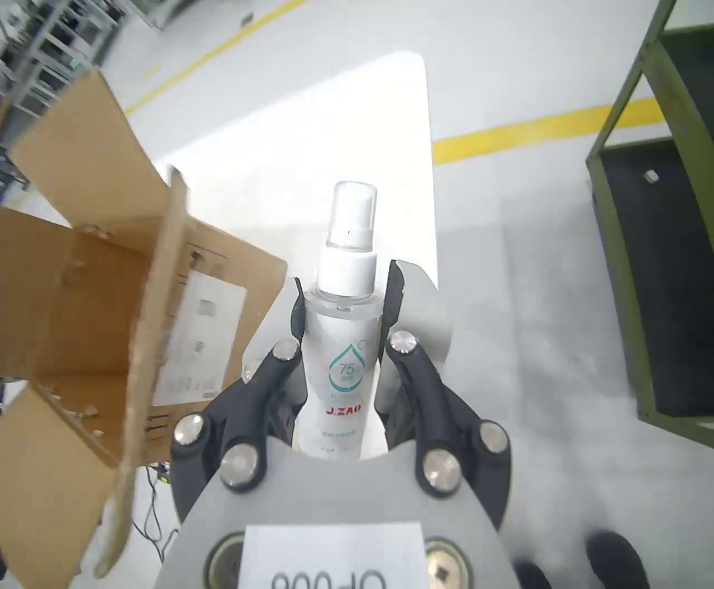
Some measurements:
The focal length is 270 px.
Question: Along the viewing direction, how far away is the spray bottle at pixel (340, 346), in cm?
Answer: 11.3cm

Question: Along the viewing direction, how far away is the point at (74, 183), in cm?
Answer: 29.6cm

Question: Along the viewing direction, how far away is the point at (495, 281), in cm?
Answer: 81.2cm

